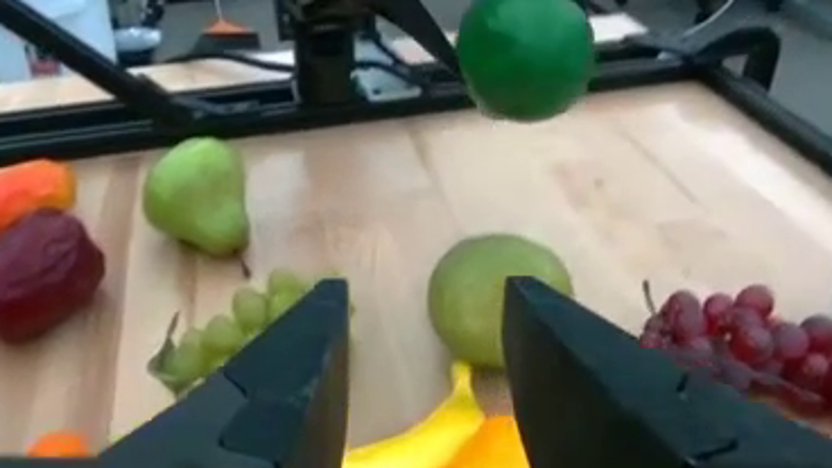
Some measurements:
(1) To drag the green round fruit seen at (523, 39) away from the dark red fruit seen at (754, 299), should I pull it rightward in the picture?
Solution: No
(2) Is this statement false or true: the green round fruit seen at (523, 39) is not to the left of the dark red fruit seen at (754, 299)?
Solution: False
